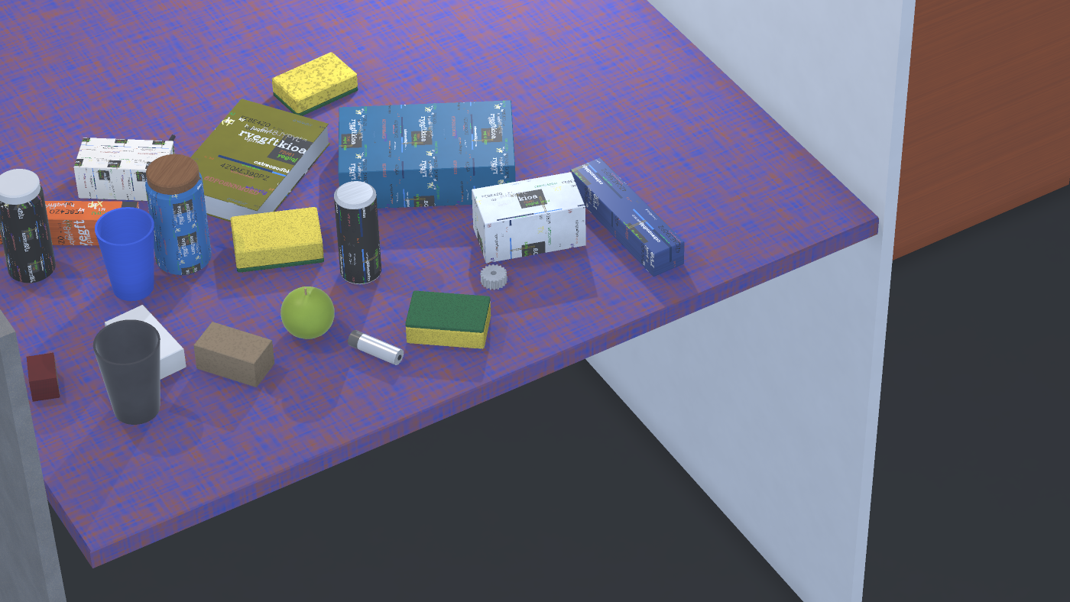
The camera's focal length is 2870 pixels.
[INFO] pixel 444,127 observed depth: 3.79 m
[INFO] distance from the sponge at pixel 277,239 to the box at pixel 116,167: 0.25 m
[INFO] range the jar at pixel 25,227 to pixel 293,338: 0.37 m
